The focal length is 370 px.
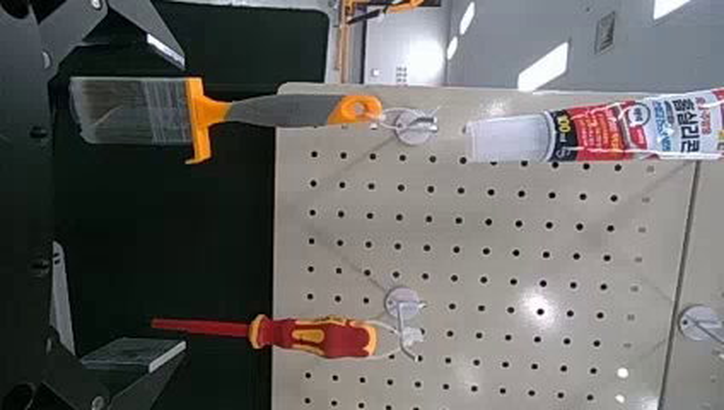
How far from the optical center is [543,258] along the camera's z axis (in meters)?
0.353

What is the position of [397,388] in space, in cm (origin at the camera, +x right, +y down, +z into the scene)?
(3.3, 18.2, 37.5)

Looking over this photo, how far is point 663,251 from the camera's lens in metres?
0.345

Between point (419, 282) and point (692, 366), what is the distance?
27.3cm

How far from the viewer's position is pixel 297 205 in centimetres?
36.5

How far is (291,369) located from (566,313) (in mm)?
280

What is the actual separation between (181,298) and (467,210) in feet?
1.017

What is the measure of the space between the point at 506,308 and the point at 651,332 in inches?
5.49

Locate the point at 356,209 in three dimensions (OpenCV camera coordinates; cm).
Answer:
(-0.8, 0.0, 36.1)

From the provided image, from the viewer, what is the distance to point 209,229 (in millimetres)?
384

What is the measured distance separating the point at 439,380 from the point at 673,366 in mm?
224

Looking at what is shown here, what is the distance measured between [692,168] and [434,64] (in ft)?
3.351

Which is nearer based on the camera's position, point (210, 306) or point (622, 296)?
point (622, 296)

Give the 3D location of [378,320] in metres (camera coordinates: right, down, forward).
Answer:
(0.014, 0.111, 0.369)

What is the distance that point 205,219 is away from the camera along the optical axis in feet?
1.256

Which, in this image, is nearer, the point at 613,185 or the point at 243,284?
the point at 613,185

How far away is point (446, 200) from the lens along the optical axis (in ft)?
1.163

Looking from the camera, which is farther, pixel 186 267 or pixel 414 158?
pixel 186 267

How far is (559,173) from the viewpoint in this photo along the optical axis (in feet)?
1.133

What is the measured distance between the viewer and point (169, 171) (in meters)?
0.380

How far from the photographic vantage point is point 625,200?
343 mm
